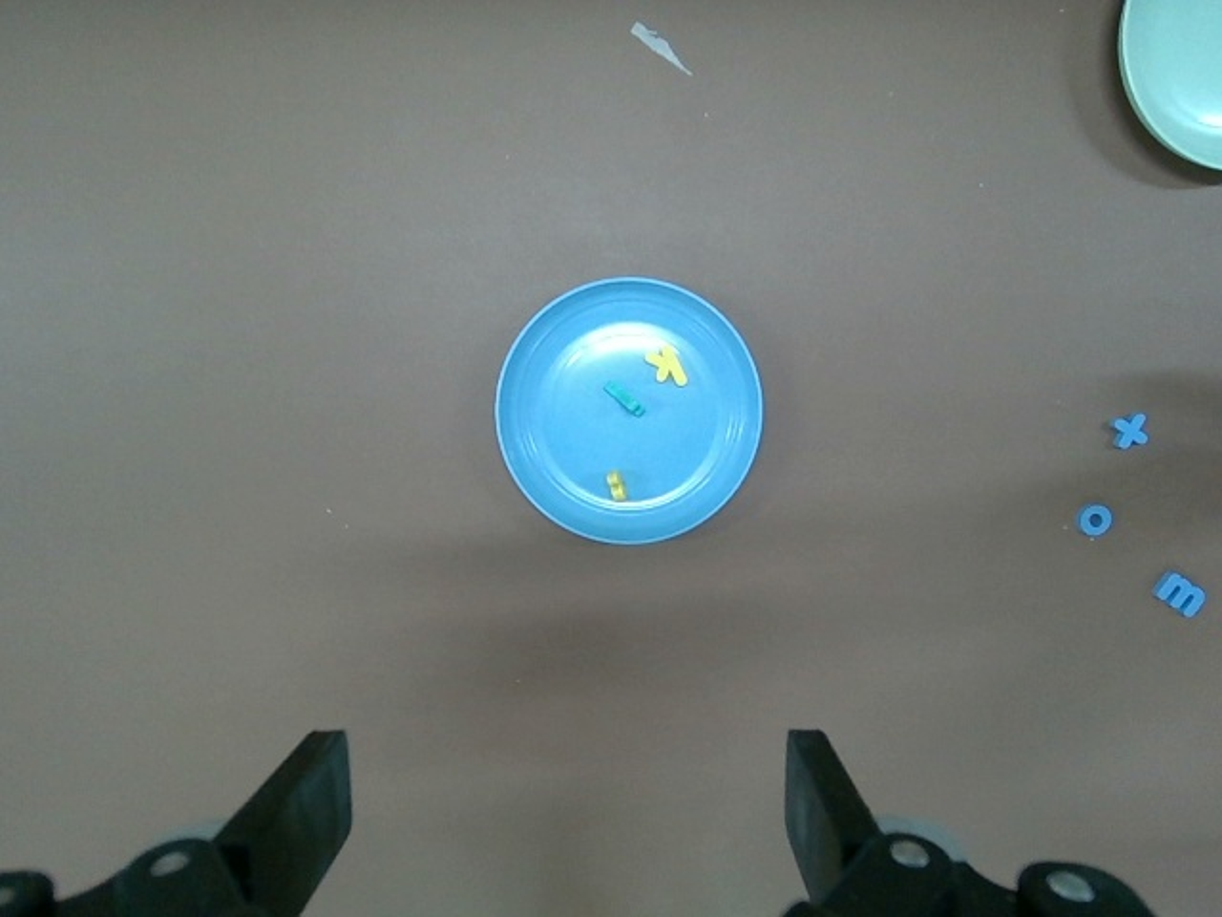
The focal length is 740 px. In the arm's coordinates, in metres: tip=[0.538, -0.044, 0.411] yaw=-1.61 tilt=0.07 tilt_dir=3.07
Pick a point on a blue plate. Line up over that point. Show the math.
Blue plate: at (625, 453)
Where the gripper would land: (604, 461)
Offset right in the image ≈ 0.016 m
Offset up in the image ≈ 0.006 m
Image right, in the arm's axes = (cos(yaw), sin(yaw)) = (cos(-1.61), sin(-1.61)) = (-0.039, -0.999)
Image up, in the arm's axes = (-sin(yaw), cos(yaw)) = (0.999, -0.039)
Move = offset right × image right + offset up × image up = 0.016 × (-0.039, -0.999) + 0.006 × (0.999, -0.039) = (0.005, -0.016) m
Target = tip + move = (0.538, -0.044) + (0.005, -0.016) = (0.543, -0.060) m
Distance to move = √(0.005² + (-0.016)²) = 0.017 m
Lined up to begin with (within 0.02 m)? 0.017 < 0.02, so yes
